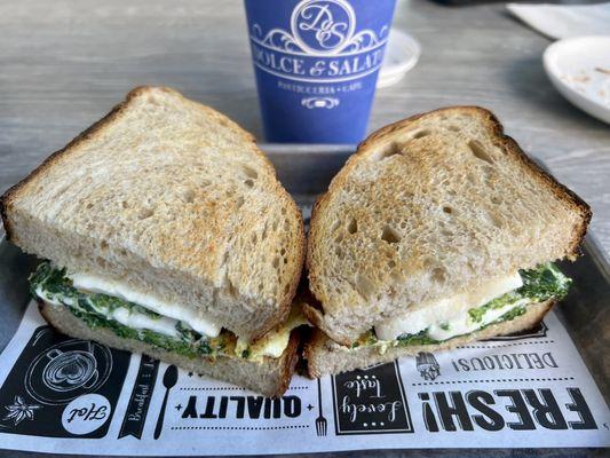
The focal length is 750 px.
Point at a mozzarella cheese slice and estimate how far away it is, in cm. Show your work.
Position in the image: (144, 302)
Edge pixels: (69, 275), (220, 330)
Size in the image = √((220 − 69)² + (330 − 275)²) = 161 px
Physical size ≈ 5.9 cm
Distance = focal length × physical size / size in the image = 750 × 5.9 / 161 = 27.5 cm
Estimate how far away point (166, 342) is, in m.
0.280
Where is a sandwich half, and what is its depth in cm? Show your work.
Position in the image: (434, 242)
Edge pixels: (310, 320), (546, 173)
Size in the image = √((546 − 310)² + (320 − 173)²) = 278 px
Physical size ≈ 10.4 cm
Distance = focal length × physical size / size in the image = 750 × 10.4 / 278 = 28.1 cm
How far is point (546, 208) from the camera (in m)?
0.280
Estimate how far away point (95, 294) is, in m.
0.284
